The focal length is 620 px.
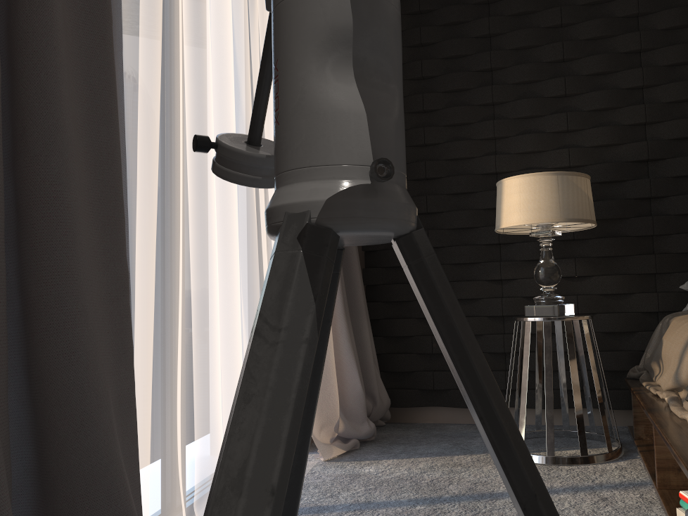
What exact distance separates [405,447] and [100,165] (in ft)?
7.46

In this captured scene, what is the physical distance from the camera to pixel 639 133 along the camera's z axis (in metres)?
3.15

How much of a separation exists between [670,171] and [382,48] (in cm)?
316

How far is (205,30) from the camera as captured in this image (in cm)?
178

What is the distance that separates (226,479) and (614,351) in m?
3.17

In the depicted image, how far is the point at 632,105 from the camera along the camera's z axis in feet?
10.4

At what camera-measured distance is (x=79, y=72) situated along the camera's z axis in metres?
1.05

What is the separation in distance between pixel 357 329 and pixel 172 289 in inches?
70.9

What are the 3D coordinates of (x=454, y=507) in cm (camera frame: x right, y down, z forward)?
(37, 84, 206)

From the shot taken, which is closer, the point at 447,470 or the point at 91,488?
the point at 91,488

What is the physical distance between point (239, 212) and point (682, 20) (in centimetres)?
257

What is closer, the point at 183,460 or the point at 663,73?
the point at 183,460

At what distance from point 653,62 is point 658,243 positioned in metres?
0.97

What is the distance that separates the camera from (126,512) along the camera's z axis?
0.91 metres

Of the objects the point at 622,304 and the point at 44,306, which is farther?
the point at 622,304

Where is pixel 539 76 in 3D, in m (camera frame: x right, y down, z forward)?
(1.08, -1.01, 3.32)

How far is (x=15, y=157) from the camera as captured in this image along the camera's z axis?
0.94 meters

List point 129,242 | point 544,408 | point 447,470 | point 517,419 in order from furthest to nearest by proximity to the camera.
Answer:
point 544,408 > point 517,419 > point 447,470 > point 129,242

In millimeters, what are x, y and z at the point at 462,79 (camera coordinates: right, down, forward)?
(676, -1016, 3467)

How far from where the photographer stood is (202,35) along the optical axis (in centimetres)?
177

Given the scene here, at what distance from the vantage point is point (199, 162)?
1746 mm

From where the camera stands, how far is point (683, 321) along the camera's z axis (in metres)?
2.57

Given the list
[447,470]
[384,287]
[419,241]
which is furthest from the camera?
[384,287]
